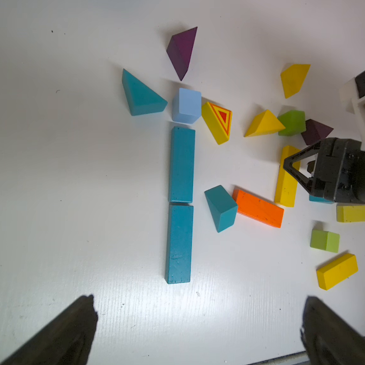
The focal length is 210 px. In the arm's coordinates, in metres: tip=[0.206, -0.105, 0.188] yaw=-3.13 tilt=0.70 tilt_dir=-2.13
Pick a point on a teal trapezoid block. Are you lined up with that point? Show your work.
Teal trapezoid block: at (220, 207)
Going straight down, the gripper lands at: (138, 246)
Gap right in the picture ≈ 0.101 m
Gap up in the picture ≈ 0.044 m
Picture right, in the arm's axes = (cos(yaw), sin(yaw)) = (cos(-3.13), sin(-3.13)) = (-1.000, -0.012)
Picture up, in the arm's axes = (-sin(yaw), cos(yaw)) = (0.012, -1.000)
Move = gap right × picture right + gap up × picture up = 0.101 × (-1.000, -0.012) + 0.044 × (0.012, -1.000) = (-0.100, -0.045) m
Target = tip + move = (0.206, -0.105) + (-0.100, -0.045) = (0.106, -0.150) m
Length of the move = √((-0.100)² + (-0.045)²) = 0.110 m
Lined up (within 0.02 m)? 0.110 ≥ 0.02, so no
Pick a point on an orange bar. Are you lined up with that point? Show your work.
Orange bar: at (258, 207)
Going straight down, the gripper lands at: (138, 246)
Gap right in the picture ≈ 0.170 m
Gap up in the picture ≈ 0.044 m
Picture right, in the arm's axes = (cos(yaw), sin(yaw)) = (cos(-3.13), sin(-3.13)) = (-1.000, -0.012)
Picture up, in the arm's axes = (-sin(yaw), cos(yaw)) = (0.012, -1.000)
Move = gap right × picture right + gap up × picture up = 0.170 × (-1.000, -0.012) + 0.044 × (0.012, -1.000) = (-0.169, -0.046) m
Target = tip + move = (0.206, -0.105) + (-0.169, -0.046) = (0.037, -0.151) m
Length of the move = √((-0.169)² + (-0.046)²) = 0.175 m
Lined up (within 0.02 m)? 0.175 ≥ 0.02, so no
